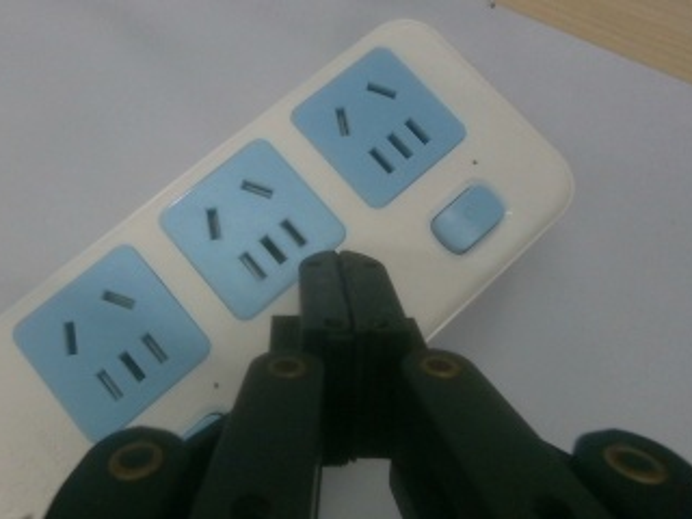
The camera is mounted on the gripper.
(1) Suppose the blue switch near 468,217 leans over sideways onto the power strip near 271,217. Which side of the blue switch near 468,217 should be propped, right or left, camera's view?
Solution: Left.
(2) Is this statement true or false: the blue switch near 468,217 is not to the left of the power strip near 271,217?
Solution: True.
